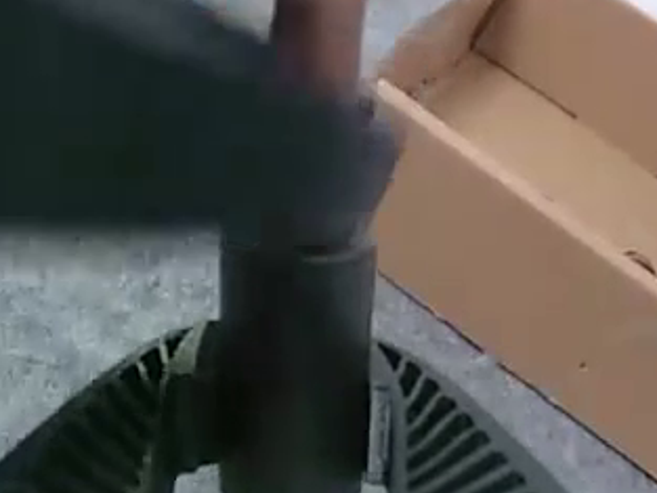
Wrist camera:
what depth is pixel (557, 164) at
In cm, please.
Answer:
45.0 centimeters, roughly.
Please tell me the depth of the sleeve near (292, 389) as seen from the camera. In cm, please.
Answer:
The camera is 11.9 centimeters from the sleeve near (292, 389).
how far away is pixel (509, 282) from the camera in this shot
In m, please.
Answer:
Roughly 0.331 meters.
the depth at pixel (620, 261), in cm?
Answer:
Somewhere near 30.8 centimeters.
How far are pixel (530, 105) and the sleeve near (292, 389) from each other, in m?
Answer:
Approximately 0.381 meters.
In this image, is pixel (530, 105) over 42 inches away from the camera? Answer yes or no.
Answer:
no
